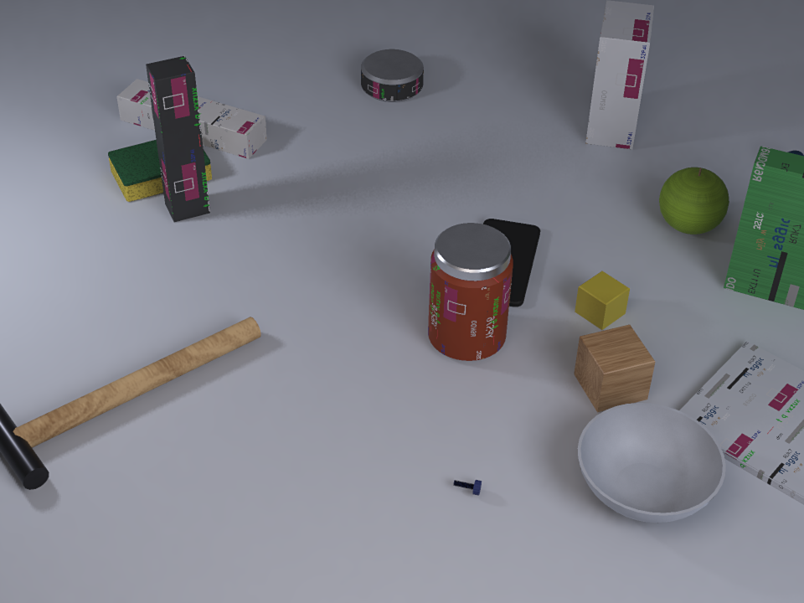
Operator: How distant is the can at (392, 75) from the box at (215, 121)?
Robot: It comes to 0.8 feet.
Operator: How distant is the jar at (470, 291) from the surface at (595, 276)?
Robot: It comes to 0.6 feet.
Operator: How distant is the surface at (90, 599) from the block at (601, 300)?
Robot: It comes to 2.0 feet.
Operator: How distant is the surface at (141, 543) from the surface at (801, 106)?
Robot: It comes to 3.5 feet.
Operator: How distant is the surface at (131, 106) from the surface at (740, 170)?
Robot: It comes to 2.6 feet.
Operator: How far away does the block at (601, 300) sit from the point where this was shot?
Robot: Estimated at 4.6 feet.
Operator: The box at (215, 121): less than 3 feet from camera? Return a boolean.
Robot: false
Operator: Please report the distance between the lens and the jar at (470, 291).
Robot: Around 4.3 feet.
